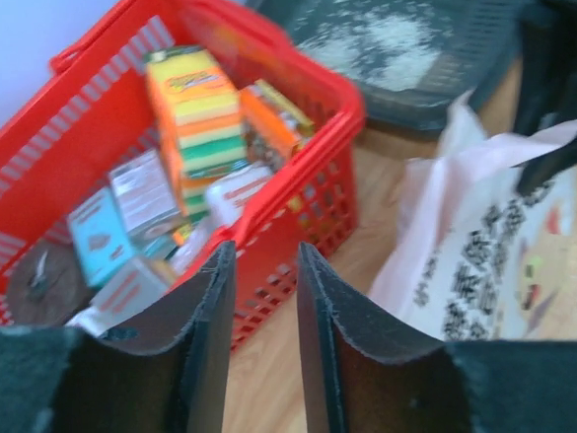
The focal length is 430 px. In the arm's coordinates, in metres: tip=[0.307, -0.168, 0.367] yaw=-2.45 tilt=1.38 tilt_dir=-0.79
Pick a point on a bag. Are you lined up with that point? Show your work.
Bag: at (469, 279)
Spot straight below the gripper: (399, 360)
Offset right in the picture ≈ 0.071 m
Offset up in the picture ≈ 0.023 m
Picture right, in the arm's axes = (cos(yaw), sin(yaw)) = (cos(-2.45), sin(-2.45)) = (-0.770, -0.638)
Picture up, in the arm's axes = (-sin(yaw), cos(yaw)) = (0.638, -0.770)
Move = offset right · picture right + offset up · picture up = 0.071 · (-0.770, -0.638) + 0.023 · (0.638, -0.770) = (-0.040, -0.063) m
Goal = tip + move = (0.307, -0.168) + (-0.040, -0.063) = (0.267, -0.231) m
Distance to move = √((-0.040)² + (-0.063)²) = 0.075 m
Lined up (within 0.02 m)? 0.075 ≥ 0.02, so no
